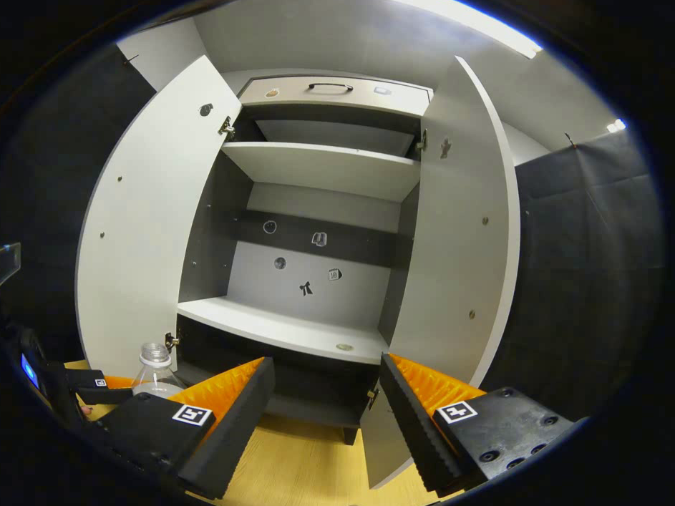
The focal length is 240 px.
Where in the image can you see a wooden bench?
(300, 462)

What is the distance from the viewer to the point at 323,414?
420 mm

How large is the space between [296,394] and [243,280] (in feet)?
1.341

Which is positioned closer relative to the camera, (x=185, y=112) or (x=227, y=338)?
(x=185, y=112)

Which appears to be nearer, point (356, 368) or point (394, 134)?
point (394, 134)

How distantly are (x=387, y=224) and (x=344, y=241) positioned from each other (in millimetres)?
137

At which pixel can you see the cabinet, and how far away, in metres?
[307, 201], 0.661 metres

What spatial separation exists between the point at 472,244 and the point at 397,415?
0.188m

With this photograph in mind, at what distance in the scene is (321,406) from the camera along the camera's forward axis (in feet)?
1.497

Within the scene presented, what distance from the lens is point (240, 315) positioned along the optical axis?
0.487 m

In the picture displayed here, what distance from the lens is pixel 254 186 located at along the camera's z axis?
0.673 m

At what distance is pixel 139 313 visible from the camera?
29.5 cm

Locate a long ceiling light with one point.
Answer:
(464, 17)

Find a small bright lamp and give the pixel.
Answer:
(617,124)

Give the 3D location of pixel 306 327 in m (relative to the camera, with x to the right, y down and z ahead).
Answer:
(-0.073, 0.201, 0.515)

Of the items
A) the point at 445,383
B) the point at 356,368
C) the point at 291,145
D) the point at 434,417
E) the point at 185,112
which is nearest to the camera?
the point at 434,417

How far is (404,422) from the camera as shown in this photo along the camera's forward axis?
0.262ft

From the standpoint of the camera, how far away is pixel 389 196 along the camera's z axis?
2.056 feet

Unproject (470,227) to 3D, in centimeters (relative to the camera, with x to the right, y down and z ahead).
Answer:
(14.2, -3.1, 21.3)

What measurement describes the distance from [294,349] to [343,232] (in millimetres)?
387

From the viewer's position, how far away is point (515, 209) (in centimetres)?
14.7
